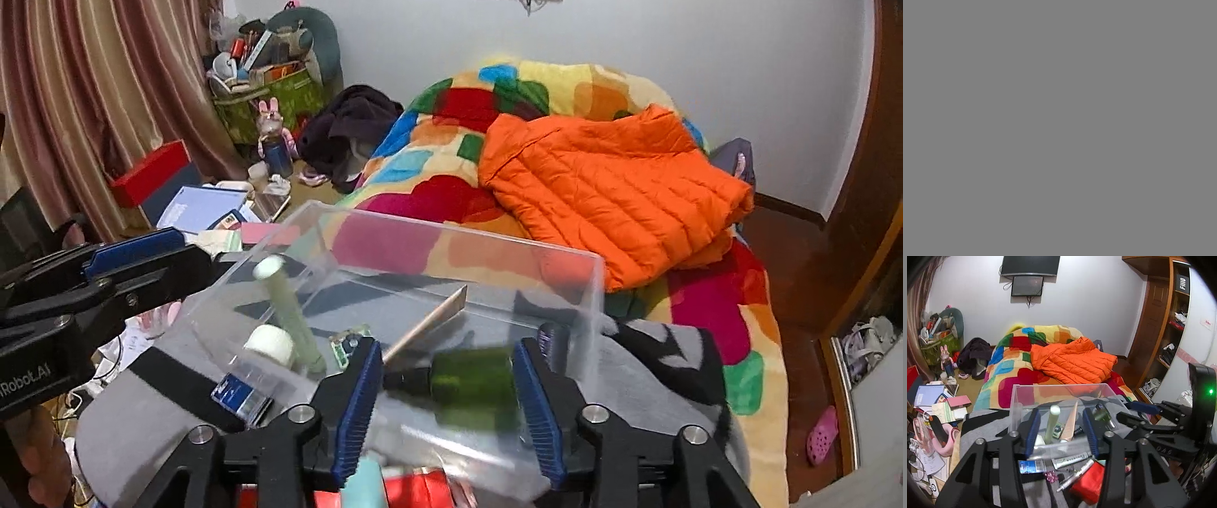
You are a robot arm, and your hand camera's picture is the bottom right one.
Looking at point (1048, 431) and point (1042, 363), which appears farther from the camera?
point (1042, 363)

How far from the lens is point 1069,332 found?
3.021 ft

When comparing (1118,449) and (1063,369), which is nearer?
(1118,449)

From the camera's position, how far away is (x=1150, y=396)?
1273 mm

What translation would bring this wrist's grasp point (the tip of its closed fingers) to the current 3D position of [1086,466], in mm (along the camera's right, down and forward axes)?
(46, 125, 47)

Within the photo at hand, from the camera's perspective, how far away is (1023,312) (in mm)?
1391

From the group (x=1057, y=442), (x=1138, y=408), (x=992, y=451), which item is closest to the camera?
(x=992, y=451)

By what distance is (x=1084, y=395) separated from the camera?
0.340 meters

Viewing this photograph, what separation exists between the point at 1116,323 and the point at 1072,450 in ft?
7.439

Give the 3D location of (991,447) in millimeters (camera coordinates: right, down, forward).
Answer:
(-50, 47, 64)

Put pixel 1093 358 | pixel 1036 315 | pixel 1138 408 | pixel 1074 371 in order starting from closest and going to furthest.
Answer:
pixel 1138 408 → pixel 1074 371 → pixel 1093 358 → pixel 1036 315

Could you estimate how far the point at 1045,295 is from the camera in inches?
51.66

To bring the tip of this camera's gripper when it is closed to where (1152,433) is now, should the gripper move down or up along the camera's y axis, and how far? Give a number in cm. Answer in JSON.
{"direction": "down", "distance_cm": 3.0}

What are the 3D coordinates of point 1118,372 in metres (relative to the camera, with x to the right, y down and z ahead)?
(0.983, -0.152, 1.918)

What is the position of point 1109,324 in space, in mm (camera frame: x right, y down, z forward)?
(859, -1006, 1847)

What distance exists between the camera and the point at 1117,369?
1.998 metres

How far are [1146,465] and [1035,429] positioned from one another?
91mm

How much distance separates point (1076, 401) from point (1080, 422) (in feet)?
0.235

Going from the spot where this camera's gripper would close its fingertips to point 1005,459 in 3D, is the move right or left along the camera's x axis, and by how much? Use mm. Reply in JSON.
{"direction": "left", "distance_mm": 33}

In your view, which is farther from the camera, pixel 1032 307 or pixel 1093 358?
pixel 1032 307

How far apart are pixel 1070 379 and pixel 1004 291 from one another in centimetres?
153.0

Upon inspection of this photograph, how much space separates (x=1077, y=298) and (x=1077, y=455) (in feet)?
6.074

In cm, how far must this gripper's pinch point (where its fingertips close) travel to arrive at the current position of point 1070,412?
19.1

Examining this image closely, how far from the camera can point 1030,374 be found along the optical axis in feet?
1.842

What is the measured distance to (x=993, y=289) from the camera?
102.2 centimetres

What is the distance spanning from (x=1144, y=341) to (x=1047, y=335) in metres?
1.963

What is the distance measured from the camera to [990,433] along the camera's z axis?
220mm
